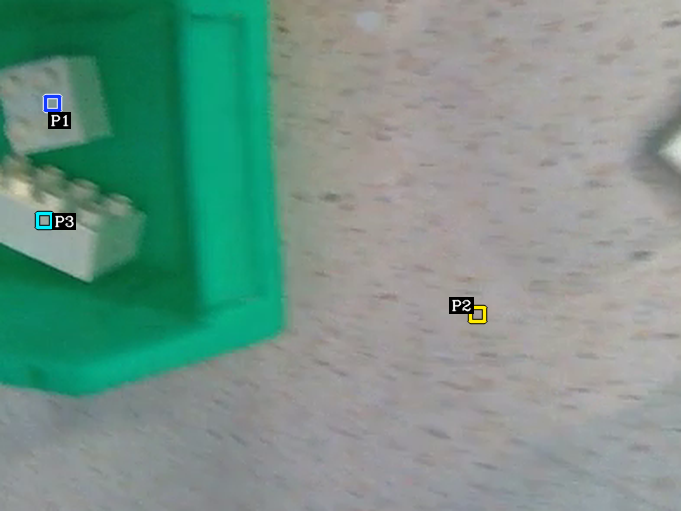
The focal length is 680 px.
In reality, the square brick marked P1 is four centimetres wide.
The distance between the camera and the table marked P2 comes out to twenty-four centimetres.
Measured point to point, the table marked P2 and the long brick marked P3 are sixteen centimetres apart.
